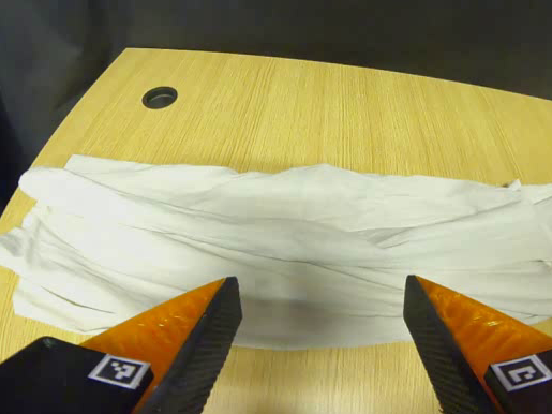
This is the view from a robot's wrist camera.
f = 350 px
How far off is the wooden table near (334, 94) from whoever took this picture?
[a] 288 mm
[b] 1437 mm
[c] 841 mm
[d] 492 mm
d
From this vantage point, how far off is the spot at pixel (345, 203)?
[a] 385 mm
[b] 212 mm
a
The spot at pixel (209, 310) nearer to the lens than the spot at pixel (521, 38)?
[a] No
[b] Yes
b
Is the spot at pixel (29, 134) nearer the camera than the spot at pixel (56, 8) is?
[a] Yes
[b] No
b
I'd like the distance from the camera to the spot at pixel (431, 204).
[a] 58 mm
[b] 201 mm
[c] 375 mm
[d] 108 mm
c
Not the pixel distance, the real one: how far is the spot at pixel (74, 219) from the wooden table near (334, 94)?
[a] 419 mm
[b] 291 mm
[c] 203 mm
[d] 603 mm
a
